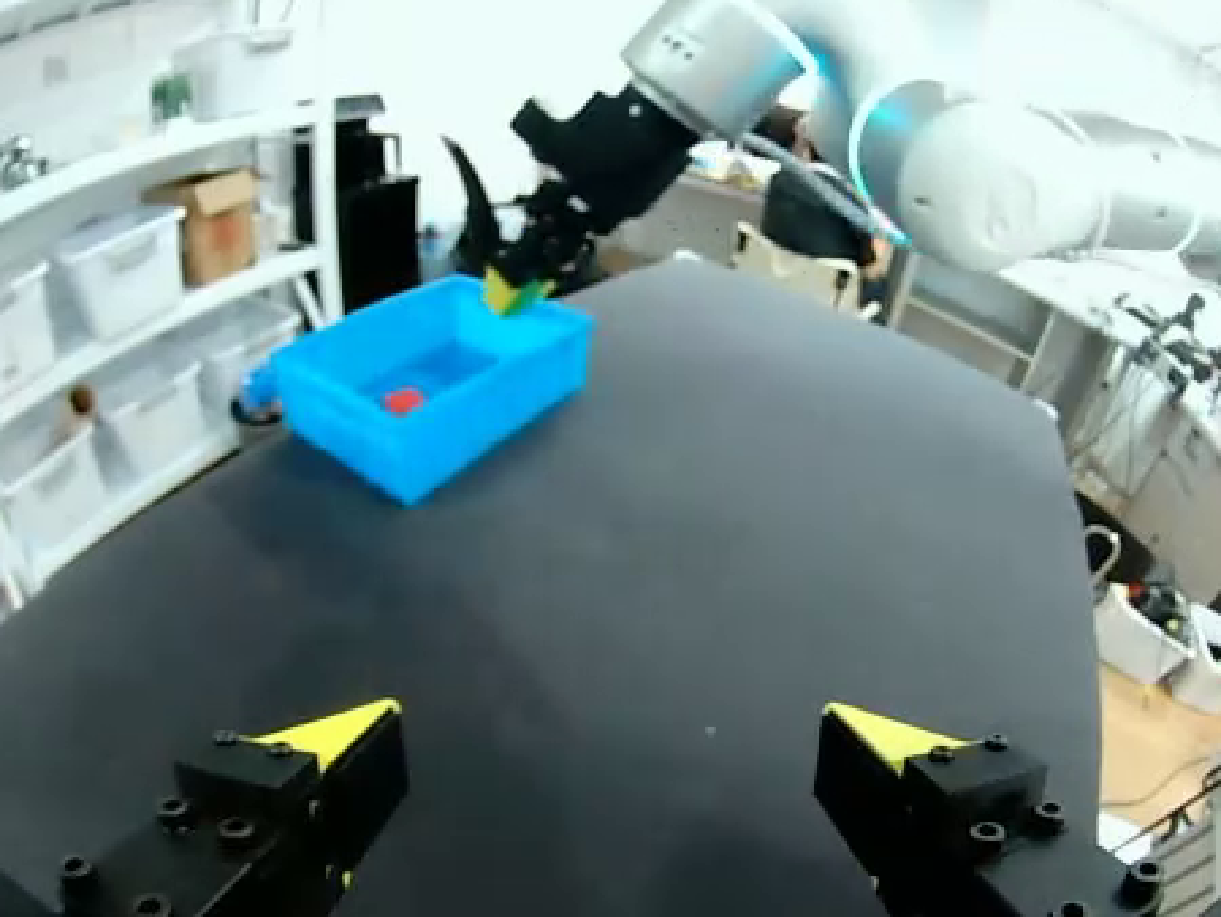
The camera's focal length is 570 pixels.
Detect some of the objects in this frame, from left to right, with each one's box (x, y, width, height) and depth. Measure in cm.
- white metal shelf: [30, 426, 209, 160], 105.8 cm
- white storage bin: [92, 347, 117, 128], 106.1 cm
- brown cardboard box: [144, 168, 114, 117], 102.7 cm
- white storage bin: [179, 298, 122, 112], 131.0 cm
- blue plastic bin: [244, 277, 350, 228], 42.9 cm
- white desk: [608, 171, 157, 95], 299.4 cm
- chair: [733, 222, 146, 98], 166.5 cm

